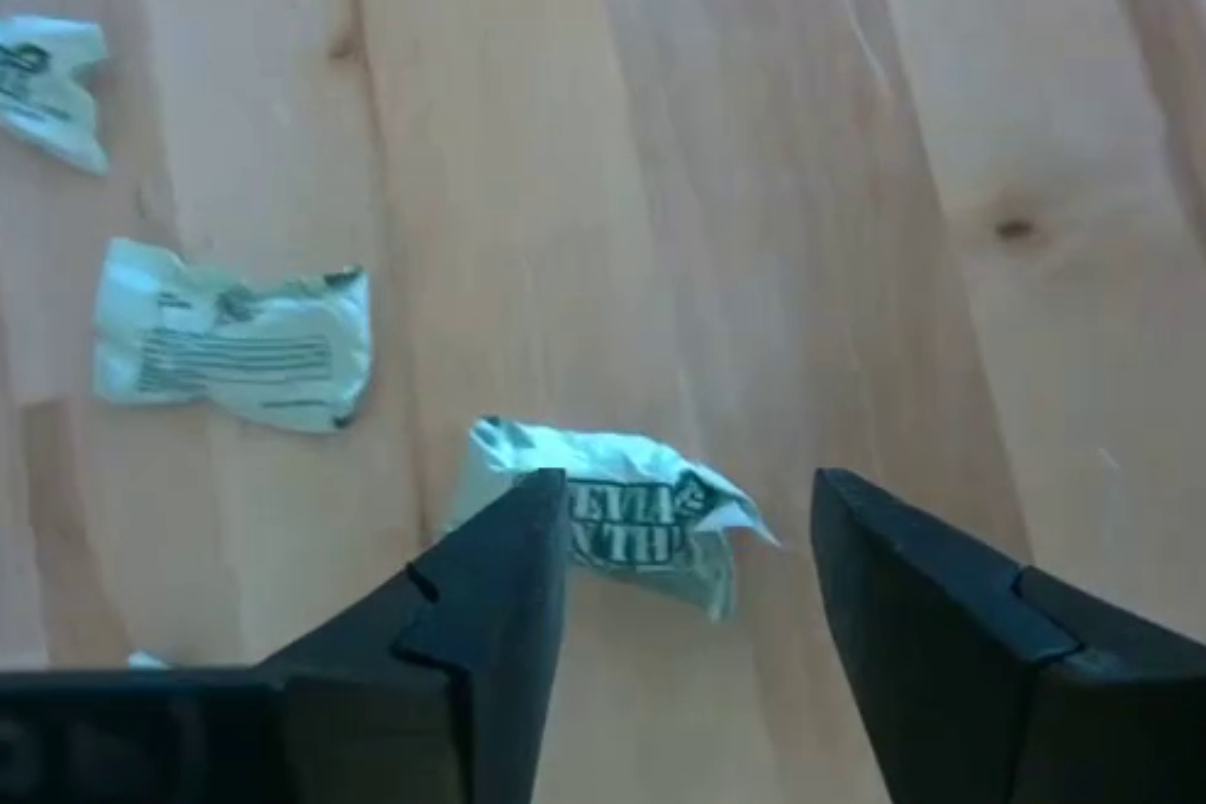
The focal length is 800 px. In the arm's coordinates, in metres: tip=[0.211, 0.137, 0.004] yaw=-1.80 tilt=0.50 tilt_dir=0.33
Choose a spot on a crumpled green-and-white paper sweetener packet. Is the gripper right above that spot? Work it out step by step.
Crumpled green-and-white paper sweetener packet: at (617, 527)
Going straight down, the gripper lands at: (722, 503)
Gap right in the picture ≈ -0.016 m
Gap up in the picture ≈ -0.005 m
Picture right, in the arm's axes = (cos(yaw), sin(yaw)) = (cos(-1.80), sin(-1.80)) = (-0.227, -0.974)
Picture up, in the arm's axes = (-sin(yaw), cos(yaw)) = (0.974, -0.227)
Move = gap right × picture right + gap up × picture up = -0.016 × (-0.227, -0.974) + (-0.005) × (0.974, -0.227) = (-0.001, 0.017) m
Goal = tip + move = (0.211, 0.137) + (-0.001, 0.017) = (0.210, 0.154) m
Distance to move = √((-0.001)² + 0.017²) = 0.017 m
Lined up (within 0.02 m)? 0.017 < 0.02, so yes
